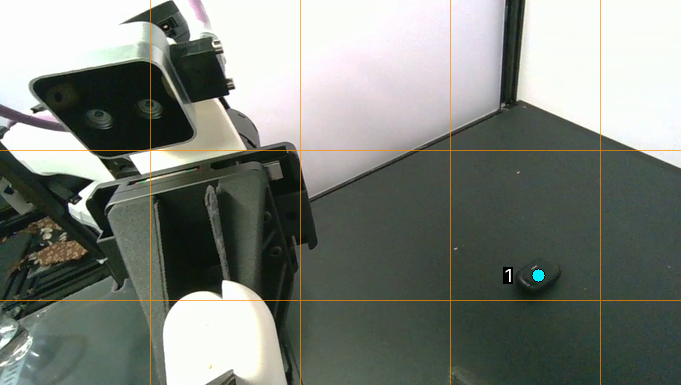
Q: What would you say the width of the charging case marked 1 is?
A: About 41mm.
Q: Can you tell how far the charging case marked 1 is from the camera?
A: About 492mm.
